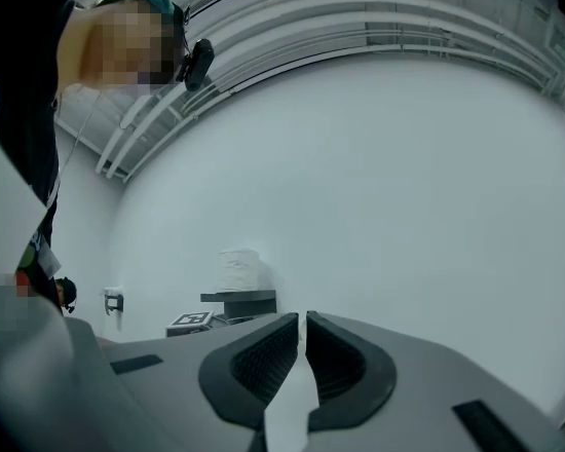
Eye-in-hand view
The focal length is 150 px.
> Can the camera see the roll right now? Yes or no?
yes
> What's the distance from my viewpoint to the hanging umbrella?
No hanging umbrella in view, so I can't say.
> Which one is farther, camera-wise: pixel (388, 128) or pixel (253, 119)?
pixel (253, 119)
